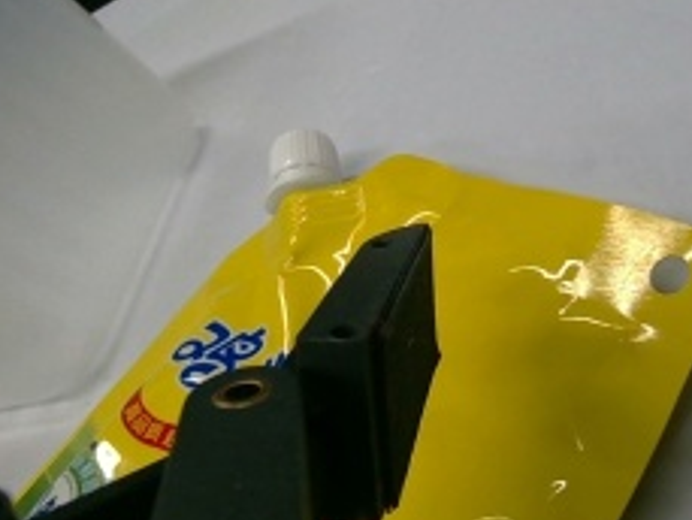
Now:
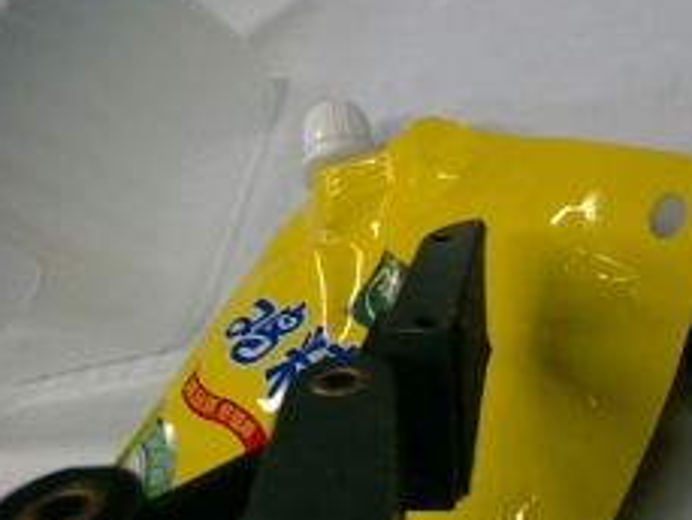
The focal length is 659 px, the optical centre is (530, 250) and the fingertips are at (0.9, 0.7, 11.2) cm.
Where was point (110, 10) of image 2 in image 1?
[30, 48]
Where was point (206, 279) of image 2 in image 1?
[110, 324]
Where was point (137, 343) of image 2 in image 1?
[23, 391]
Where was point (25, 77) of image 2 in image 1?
out of view
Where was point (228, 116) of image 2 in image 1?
[145, 160]
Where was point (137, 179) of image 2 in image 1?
[42, 218]
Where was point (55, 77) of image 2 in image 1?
out of view
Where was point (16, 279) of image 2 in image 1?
out of view
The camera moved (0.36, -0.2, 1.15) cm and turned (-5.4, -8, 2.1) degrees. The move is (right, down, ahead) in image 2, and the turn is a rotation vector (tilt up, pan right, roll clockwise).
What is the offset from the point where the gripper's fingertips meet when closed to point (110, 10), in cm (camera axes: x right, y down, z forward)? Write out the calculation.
Match in image 1: (30, 48)
Lens distortion: small
Corrected for the turn = (30, 48) rotated by (5.4, 8, -2.1) degrees = (142, 16)
Shift in x = 142 - 110 = 32 px
Pixels from centre = 142 - 530 = -388 px
Depth = (focal length × move right - pixels from centre × move ahead) / shift = (659 × 0.36 - (-388) × 1.15) / 32 = (237.24 - (-446.2)) / 32 = 683.44 / 32 = 21.4 cm
Right of the camera = (x - centre x) × depth / focal length = (110 - 530) × 21.4 / 659 = -13.6 cm
Down from the camera = (y - centre y) × depth / focal length = (10 - 250) × 21.4 / 659 = -7.8 cm
From the fingertips = (right, down, depth) - fingertips = (-13.6, -7.8, 21.4) - (0.9, 0.7, 11.2) = (-14.5, -8.5, 10.2) cm
Between the fingers? no
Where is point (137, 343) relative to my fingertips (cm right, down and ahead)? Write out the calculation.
Match in image 1: (23, 391)
Lens distortion: small
Corrected for the turn = (23, 391) rotated by (5.4, 8, -2.1) degrees = (166, 333)
Shift in x = 166 - 137 = 29 px
Pixels from centre = 166 - 530 = -364 px
Depth = (focal length × move right - pixels from centre × move ahead) / shift = (659 × 0.36 - (-364) × 1.15) / 29 = (237.24 - (-418.6)) / 29 = 655.84 / 29 = 22.6 cm
Right of the camera = (x - centre x) × depth / focal length = (137 - 530) × 22.6 / 659 = -13.5 cm
Down from the camera = (y - centre y) × depth / focal length = (343 - 250) × 22.6 / 659 = 3.2 cm
From the fingertips = (right, down, depth) - fingertips = (-13.5, 3.2, 22.6) - (0.9, 0.7, 11.2) = (-14.4, 2.5, 11.4) cm
Between the fingers? no
